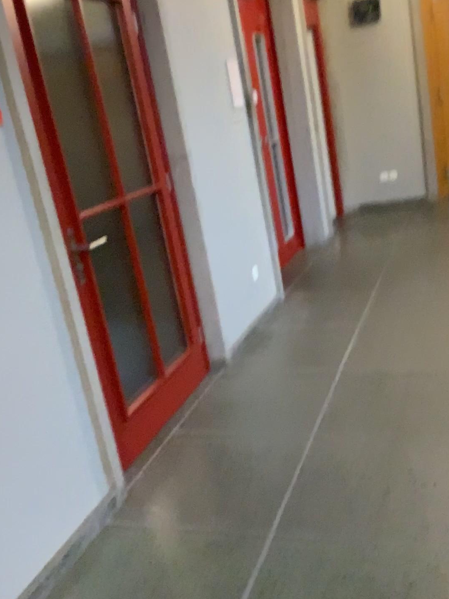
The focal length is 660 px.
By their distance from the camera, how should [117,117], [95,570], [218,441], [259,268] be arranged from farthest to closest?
[259,268] → [117,117] → [218,441] → [95,570]

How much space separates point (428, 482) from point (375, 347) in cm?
126

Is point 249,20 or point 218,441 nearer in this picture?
point 218,441

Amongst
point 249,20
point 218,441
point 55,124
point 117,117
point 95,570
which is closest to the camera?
point 95,570

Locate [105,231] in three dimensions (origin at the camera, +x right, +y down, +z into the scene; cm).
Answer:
(-52, -30, 292)

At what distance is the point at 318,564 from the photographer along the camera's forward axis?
2.07 metres

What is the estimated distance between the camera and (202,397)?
3349mm

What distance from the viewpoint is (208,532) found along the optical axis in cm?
232

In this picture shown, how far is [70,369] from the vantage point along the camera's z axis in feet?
8.06

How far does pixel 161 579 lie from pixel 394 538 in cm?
75

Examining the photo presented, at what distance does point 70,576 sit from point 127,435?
69 centimetres

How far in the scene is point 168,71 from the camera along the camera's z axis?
335cm

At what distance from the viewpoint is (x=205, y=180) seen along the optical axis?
3.73 m

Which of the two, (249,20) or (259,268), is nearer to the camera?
(259,268)

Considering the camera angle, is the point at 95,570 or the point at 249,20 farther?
the point at 249,20

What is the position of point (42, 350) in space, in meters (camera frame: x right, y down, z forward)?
(-0.62, 0.17, 2.30)

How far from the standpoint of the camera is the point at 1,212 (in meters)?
2.14

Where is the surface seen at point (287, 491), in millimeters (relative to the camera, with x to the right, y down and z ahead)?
(232, 708, 2459)

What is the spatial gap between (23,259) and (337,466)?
138cm

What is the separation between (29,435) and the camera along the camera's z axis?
2.21 meters

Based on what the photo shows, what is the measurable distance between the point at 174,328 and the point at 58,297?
4.15 ft

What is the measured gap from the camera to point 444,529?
6.91ft

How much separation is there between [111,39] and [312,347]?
1.90m
